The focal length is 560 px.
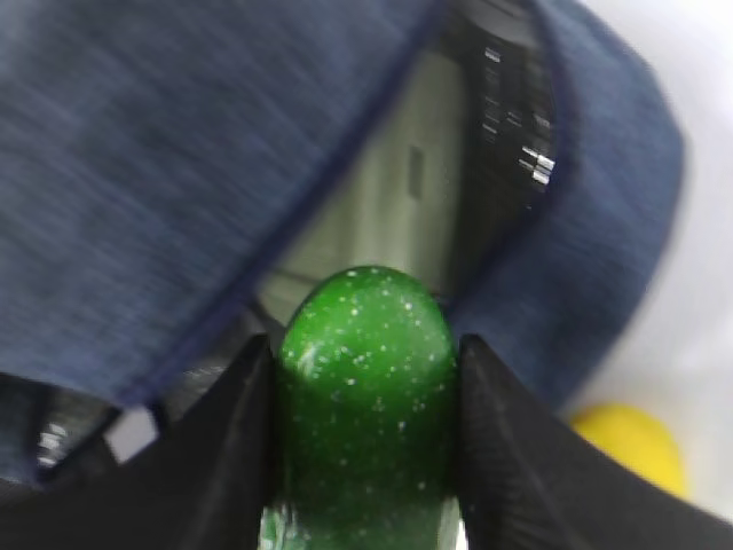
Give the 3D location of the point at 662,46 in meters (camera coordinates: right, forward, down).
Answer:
(0.111, 0.214, -0.078)

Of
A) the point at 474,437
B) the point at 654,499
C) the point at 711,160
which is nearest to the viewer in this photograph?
the point at 654,499

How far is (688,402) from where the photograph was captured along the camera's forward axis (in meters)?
0.202

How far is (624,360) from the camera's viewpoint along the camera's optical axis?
21.9 cm

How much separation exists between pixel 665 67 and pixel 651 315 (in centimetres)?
9.4

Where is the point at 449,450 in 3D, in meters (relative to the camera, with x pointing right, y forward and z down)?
(0.014, 0.100, 0.035)

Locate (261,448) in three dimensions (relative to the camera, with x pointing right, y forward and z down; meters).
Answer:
(-0.018, 0.096, 0.033)

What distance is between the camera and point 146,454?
77 millimetres

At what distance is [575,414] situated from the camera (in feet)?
0.752

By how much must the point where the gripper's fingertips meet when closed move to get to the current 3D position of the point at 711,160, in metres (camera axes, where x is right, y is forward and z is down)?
(0.123, 0.079, -0.058)

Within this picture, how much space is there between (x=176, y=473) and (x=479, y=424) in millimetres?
47

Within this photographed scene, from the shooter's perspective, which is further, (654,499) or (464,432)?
(464,432)

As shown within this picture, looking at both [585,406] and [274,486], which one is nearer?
[274,486]

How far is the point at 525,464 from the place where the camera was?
2.85 inches

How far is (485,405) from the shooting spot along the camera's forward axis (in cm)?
9.1

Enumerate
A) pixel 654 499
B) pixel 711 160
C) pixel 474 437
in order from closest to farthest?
pixel 654 499 → pixel 474 437 → pixel 711 160

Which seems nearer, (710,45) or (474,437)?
(474,437)

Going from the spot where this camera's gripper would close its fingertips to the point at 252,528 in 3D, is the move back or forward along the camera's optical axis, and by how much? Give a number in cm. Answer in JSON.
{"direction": "back", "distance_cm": 3.1}

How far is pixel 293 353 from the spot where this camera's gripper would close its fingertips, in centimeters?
2.7

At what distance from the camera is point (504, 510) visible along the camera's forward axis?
0.078 m

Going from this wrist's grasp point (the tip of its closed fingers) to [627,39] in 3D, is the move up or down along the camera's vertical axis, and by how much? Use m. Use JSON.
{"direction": "up", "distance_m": 0.110}

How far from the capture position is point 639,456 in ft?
0.669

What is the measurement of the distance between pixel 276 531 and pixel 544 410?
51 millimetres

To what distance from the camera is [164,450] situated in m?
0.078

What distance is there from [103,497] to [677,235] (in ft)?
0.674
